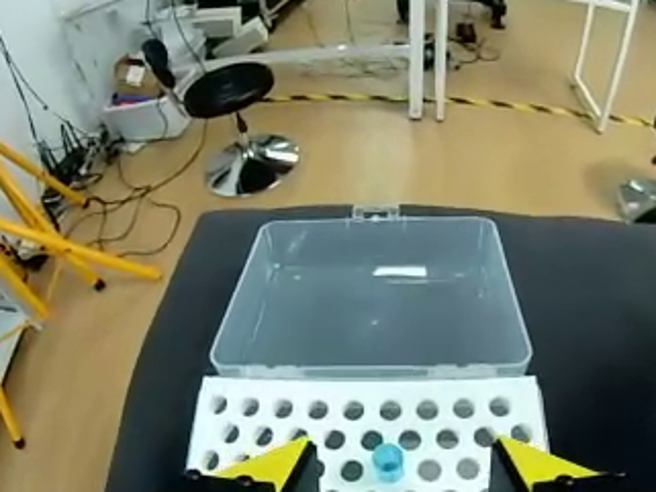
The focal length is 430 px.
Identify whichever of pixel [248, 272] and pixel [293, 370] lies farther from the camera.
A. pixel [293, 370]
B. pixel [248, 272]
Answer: B.
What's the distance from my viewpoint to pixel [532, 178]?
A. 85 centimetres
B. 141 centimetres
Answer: B.
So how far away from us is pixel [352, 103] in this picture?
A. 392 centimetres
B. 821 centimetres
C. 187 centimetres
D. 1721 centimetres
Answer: C.
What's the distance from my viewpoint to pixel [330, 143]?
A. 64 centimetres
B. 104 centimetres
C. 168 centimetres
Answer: C.
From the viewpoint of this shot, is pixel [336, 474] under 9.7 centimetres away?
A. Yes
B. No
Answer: B.
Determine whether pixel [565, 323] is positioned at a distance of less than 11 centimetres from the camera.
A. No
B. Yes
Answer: A.
